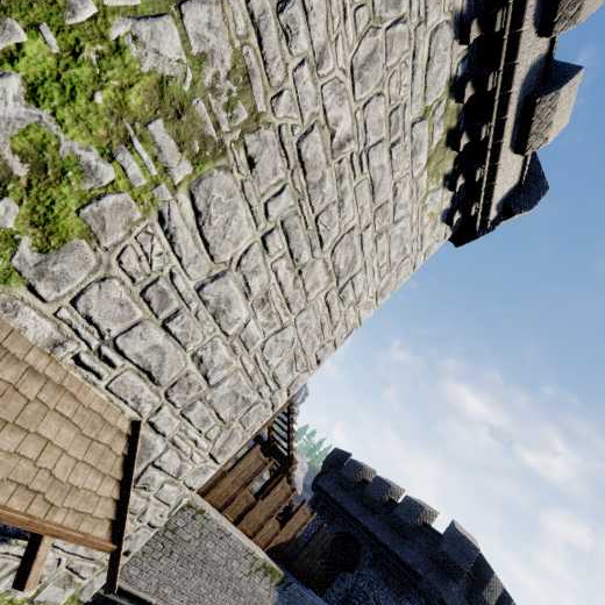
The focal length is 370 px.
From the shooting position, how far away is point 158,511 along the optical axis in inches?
258

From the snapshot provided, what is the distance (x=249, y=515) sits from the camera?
12.2 meters

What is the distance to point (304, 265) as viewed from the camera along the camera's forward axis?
6476mm

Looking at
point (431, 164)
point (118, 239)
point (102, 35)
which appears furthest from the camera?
point (431, 164)

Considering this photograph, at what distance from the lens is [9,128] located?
3.09 meters

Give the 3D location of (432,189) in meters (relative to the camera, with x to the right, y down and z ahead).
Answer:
(2.91, -2.53, 8.44)

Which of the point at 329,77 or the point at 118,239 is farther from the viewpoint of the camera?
the point at 329,77

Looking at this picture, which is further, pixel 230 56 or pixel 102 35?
pixel 230 56

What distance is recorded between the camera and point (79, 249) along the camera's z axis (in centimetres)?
385

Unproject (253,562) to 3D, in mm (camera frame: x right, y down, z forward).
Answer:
(-1624, 8525, 12000)

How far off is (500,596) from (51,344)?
24.4 m

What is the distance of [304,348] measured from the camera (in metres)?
7.58

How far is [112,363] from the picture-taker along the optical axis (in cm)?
467

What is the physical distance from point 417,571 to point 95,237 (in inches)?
802

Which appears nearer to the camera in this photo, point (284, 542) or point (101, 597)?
point (101, 597)

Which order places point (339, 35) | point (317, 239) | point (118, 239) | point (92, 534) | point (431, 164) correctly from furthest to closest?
point (431, 164) > point (317, 239) > point (339, 35) > point (92, 534) > point (118, 239)

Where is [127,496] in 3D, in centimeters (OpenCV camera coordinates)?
(-243, 269, 508)

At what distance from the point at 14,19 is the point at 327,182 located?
4083mm

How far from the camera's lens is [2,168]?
10.4 feet

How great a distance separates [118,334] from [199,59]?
322cm

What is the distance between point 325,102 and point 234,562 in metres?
12.8

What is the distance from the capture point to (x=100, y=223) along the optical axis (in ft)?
12.8

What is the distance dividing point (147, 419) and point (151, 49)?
4.63 metres
